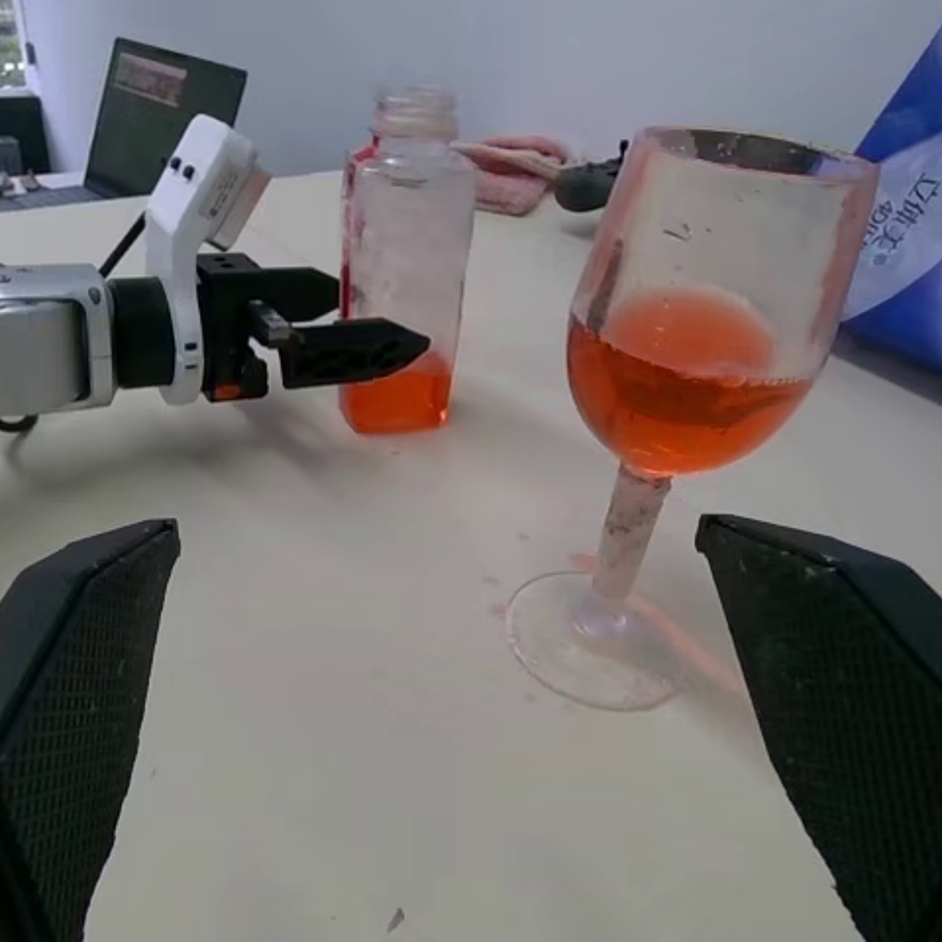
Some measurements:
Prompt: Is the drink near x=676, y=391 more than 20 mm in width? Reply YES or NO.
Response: YES

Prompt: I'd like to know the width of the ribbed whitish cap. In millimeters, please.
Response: roughly 21 mm

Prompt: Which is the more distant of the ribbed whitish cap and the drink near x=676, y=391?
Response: The ribbed whitish cap is the more distant one.

